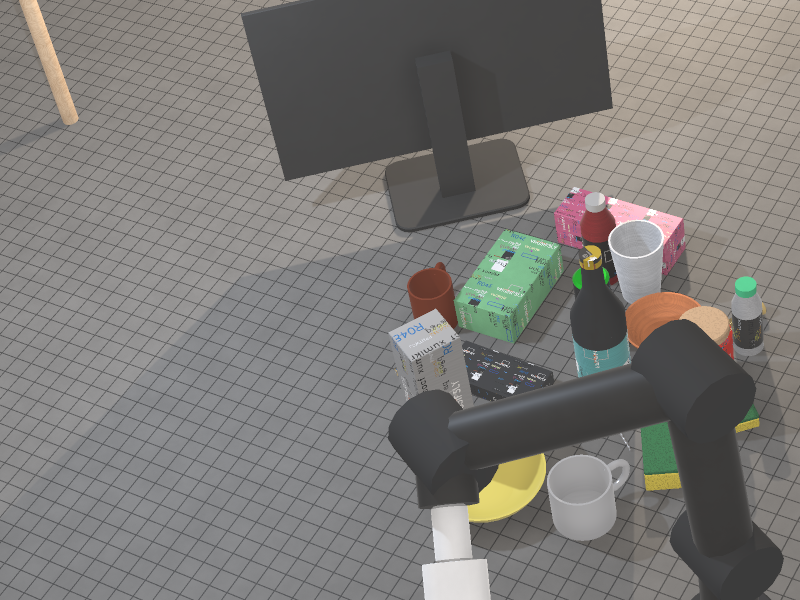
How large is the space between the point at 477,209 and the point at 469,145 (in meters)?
0.158

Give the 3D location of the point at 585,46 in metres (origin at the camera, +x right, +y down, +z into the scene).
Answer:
(0.286, -0.391, 3.071)

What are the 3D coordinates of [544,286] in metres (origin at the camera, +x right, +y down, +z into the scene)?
(0.219, -0.020, 3.012)

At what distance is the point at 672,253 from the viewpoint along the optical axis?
3013mm

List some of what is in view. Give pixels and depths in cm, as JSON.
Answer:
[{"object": "monitor", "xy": [426, 91], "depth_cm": 305.1}, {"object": "cup", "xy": [637, 258], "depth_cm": 289.7}]

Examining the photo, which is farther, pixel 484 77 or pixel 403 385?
pixel 484 77

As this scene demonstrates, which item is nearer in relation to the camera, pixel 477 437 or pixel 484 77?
pixel 477 437

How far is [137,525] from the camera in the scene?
283.8cm

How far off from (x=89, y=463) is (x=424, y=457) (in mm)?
785

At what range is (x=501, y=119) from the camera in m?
3.146

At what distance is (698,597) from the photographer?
2558 millimetres

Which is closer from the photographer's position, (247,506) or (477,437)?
(477,437)

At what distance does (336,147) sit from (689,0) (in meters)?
0.753

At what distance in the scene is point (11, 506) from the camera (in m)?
2.902

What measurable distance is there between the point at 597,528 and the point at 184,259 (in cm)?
89.7

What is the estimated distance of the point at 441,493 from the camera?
91.54 inches

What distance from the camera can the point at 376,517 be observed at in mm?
2780

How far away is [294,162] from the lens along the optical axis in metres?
3.143
